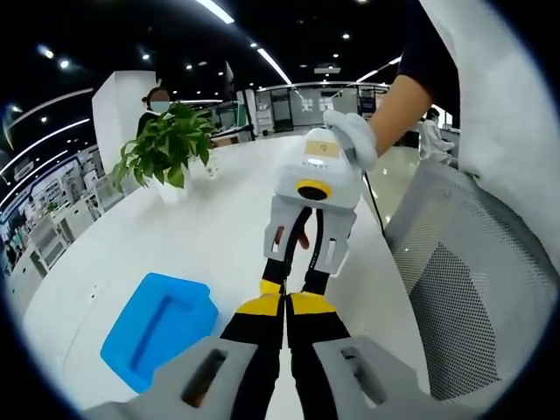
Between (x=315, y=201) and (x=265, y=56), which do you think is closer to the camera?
(x=315, y=201)

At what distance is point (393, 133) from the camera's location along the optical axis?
0.678 feet

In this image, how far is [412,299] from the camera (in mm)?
210

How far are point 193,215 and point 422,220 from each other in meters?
0.530

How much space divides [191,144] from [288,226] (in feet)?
1.569

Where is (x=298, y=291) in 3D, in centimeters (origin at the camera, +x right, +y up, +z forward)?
(2.1, -11.2, 23.6)

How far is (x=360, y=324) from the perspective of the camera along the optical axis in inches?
6.94

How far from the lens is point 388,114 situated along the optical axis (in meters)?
0.199

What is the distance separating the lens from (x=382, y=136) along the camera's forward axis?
208mm

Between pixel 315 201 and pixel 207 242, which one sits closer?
pixel 315 201

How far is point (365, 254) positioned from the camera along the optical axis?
27.7 cm

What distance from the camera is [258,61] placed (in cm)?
357.4

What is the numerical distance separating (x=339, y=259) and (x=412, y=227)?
0.637ft

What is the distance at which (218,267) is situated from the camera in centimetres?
29.4

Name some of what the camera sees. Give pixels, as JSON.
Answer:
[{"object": "potted plant", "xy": [165, 153]}]

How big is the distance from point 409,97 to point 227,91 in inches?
74.14

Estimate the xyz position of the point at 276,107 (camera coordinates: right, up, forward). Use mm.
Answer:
(-209, 3247, 5165)

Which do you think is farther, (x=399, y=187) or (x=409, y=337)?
(x=399, y=187)
